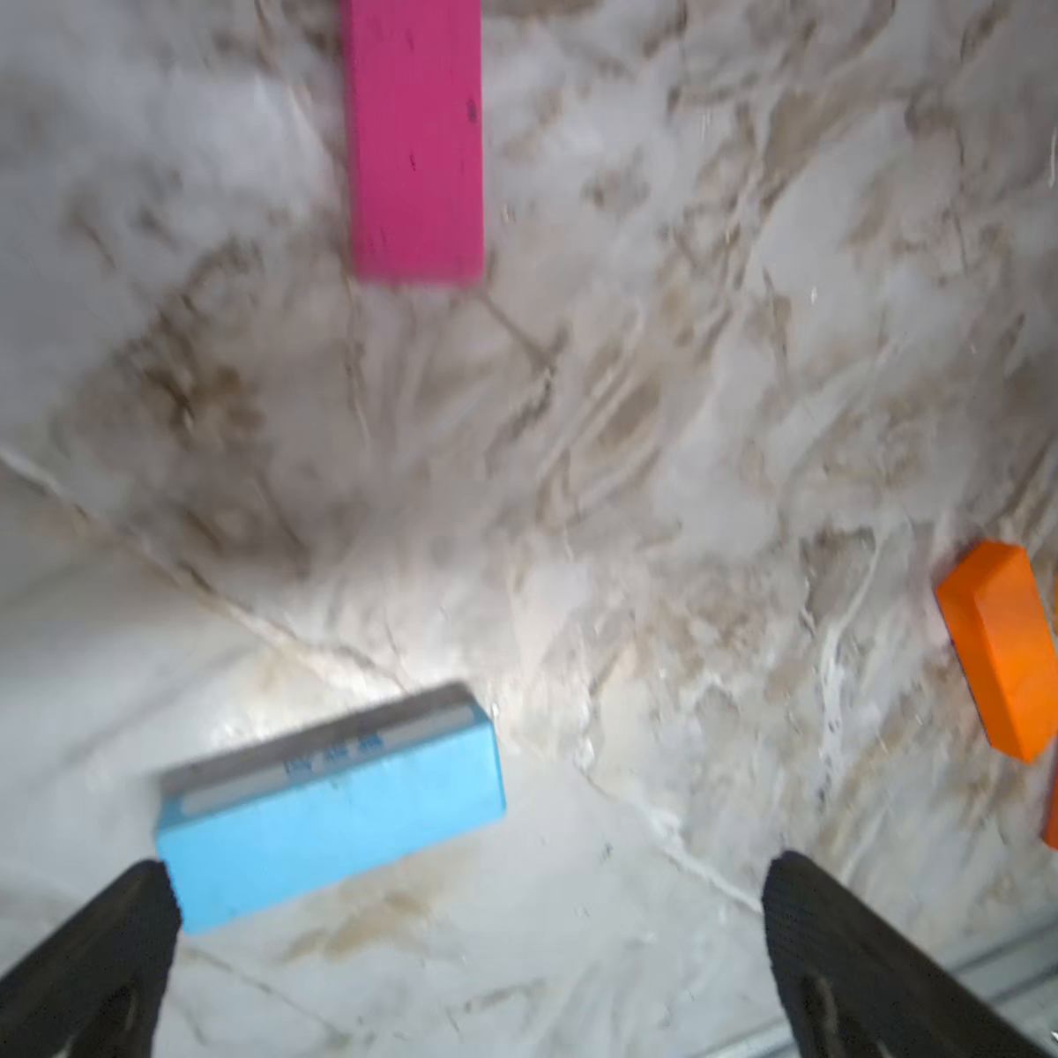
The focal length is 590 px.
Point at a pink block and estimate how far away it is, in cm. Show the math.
Position in the image: (412, 41)
Edges: (350, 142), (481, 140)
Size in pixels = √((481 − 350)² + (142 − 140)²) = 131 px
Physical size ≈ 2.9 cm
Distance from the camera = focal length × physical size / size in pixels = 590 × 2.9 / 131 = 13.1 cm
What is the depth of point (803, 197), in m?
0.18
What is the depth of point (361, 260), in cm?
13.2
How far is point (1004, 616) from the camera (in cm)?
22.0
